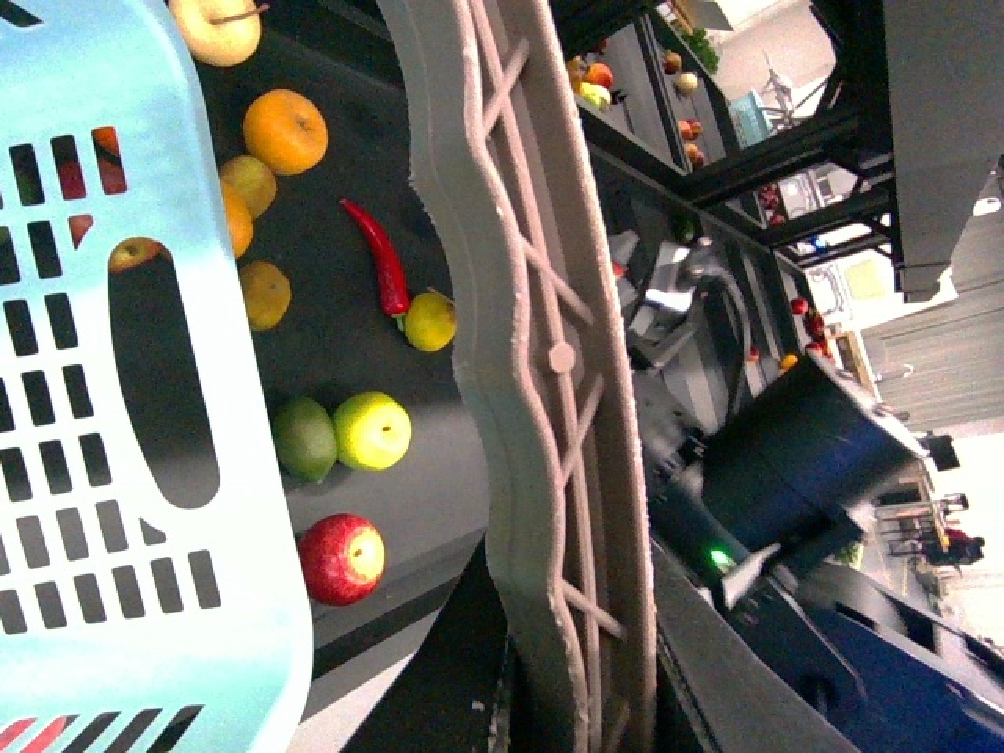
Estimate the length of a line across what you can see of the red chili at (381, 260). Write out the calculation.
True size ~ 13.0 cm
Edge pixels: (360, 207), (402, 314)
Size in pixels = sqrt((402 - 360)**2 + (314 - 207)**2) = 115 px
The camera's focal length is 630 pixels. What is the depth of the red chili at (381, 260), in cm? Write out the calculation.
Depth = focal length * true size / size in pixels = 630 * 13.0 / 115 = 71.2 cm
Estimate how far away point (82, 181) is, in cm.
24.0
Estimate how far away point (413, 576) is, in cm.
64.7
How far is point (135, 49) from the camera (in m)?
0.231
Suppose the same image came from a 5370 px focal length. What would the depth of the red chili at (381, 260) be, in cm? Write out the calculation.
Depth = focal length * true size / size in pixels = 5370 * 13.0 / 115 = 607.0 cm
